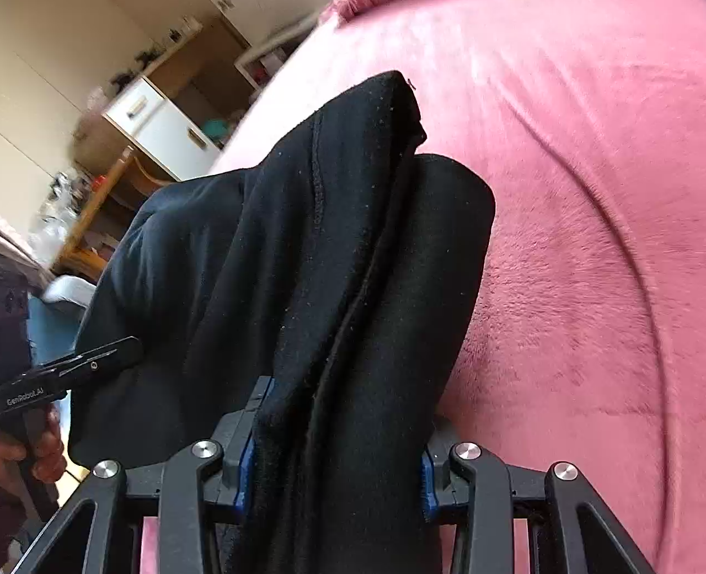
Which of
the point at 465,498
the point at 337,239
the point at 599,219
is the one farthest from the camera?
the point at 599,219

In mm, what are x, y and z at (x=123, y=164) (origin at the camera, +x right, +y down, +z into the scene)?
(-877, -482, 1033)

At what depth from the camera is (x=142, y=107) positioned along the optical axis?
1.130 meters

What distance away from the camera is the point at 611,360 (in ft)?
0.404

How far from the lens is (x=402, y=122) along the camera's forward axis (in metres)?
0.107

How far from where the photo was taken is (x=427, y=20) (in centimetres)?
44.6

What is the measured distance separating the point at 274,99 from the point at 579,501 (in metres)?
0.683

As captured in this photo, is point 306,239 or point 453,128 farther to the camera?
point 453,128

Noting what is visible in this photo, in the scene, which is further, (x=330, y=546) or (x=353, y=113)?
(x=353, y=113)

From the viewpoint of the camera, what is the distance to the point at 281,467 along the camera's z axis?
83mm

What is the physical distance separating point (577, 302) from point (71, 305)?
3.459 feet

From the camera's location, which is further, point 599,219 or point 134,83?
point 134,83

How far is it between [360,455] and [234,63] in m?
2.234

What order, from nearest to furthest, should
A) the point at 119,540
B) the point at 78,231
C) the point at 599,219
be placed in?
the point at 119,540 < the point at 599,219 < the point at 78,231

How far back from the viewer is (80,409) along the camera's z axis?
175 millimetres

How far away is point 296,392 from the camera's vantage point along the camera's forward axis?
91mm

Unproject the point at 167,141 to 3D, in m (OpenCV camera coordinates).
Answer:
(-0.822, -0.663, 1.264)

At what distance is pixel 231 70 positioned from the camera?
169.7 cm

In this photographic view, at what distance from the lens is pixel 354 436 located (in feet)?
0.263

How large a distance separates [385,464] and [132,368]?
20.1cm

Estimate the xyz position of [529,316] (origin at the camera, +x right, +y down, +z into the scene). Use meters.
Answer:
(0.090, 0.015, 0.157)

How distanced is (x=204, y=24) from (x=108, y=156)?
1.026 metres
